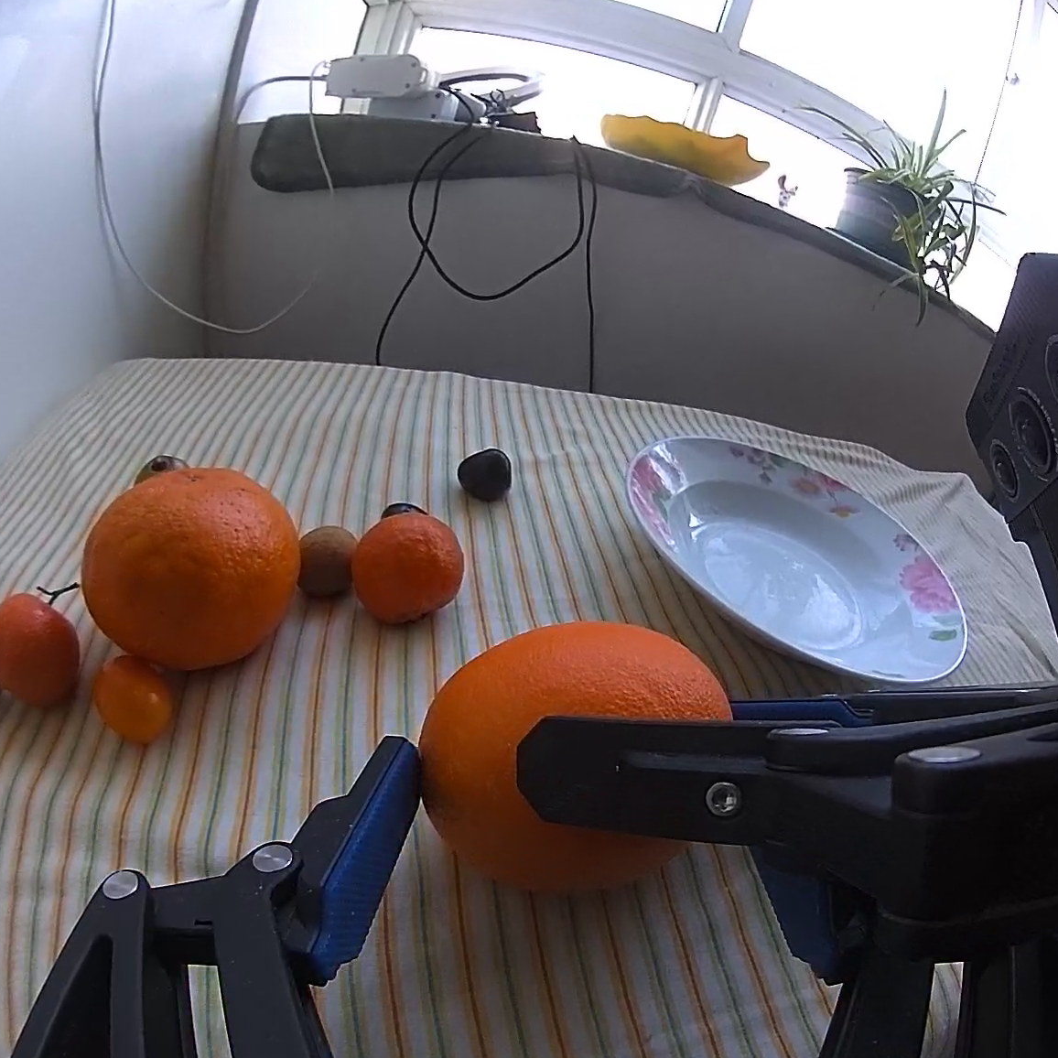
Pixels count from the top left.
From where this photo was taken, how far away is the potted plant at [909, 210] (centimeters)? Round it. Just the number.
44
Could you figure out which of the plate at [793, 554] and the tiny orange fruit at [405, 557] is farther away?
plate
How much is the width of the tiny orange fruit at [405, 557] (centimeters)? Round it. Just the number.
4
